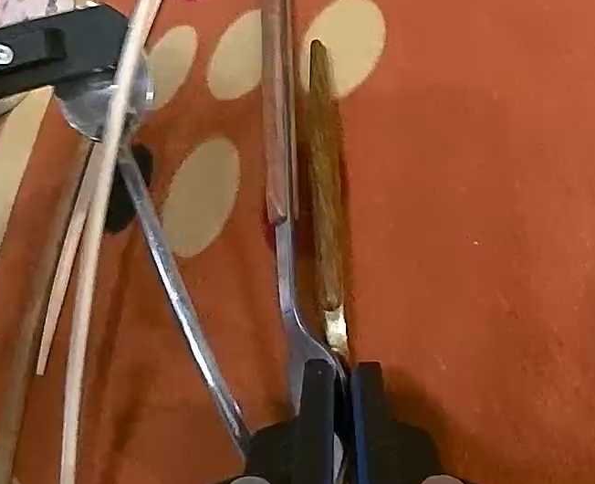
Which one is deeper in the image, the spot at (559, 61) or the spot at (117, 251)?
The spot at (117, 251).

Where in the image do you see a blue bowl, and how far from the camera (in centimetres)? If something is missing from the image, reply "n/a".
n/a

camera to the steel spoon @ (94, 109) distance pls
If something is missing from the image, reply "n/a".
Approximately 15.4 cm.

